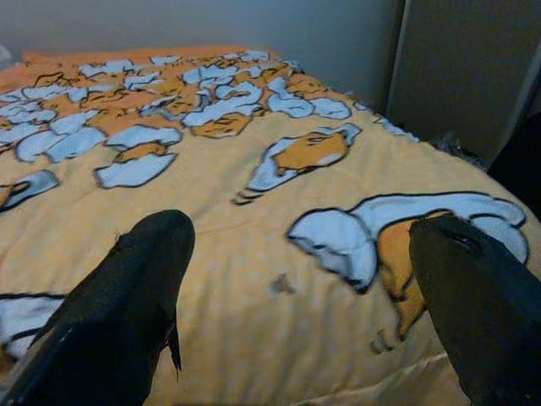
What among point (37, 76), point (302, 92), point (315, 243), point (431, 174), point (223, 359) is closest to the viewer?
point (223, 359)

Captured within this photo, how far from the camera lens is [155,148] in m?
0.575

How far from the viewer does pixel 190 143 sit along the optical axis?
23.00 inches

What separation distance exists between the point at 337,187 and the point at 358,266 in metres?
0.123

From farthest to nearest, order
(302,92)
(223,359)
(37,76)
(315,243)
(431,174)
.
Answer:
(37,76) → (302,92) → (431,174) → (315,243) → (223,359)

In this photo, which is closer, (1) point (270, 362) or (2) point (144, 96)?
(1) point (270, 362)

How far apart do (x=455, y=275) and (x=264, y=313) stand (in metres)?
0.281

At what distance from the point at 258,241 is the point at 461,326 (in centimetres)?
31.1

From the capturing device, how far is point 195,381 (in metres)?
0.327

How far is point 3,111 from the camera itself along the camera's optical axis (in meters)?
0.800

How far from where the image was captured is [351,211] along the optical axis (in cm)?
41.9

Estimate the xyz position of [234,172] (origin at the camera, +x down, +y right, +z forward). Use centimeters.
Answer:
(-5.2, -5.4, 49.5)

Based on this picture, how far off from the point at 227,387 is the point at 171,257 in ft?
0.995

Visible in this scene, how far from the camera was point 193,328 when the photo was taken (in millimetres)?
325

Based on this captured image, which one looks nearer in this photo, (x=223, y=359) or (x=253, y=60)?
(x=223, y=359)

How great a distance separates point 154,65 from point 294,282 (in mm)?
1019

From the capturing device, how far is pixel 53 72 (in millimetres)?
1043

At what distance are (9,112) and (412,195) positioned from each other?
2.907ft

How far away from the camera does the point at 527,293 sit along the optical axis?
63 mm

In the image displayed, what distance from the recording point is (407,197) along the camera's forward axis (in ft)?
1.449

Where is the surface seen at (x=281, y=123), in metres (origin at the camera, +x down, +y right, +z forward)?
(-0.160, 0.017, 0.640)

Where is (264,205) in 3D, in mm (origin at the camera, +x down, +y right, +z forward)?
(-4, -10, 430)
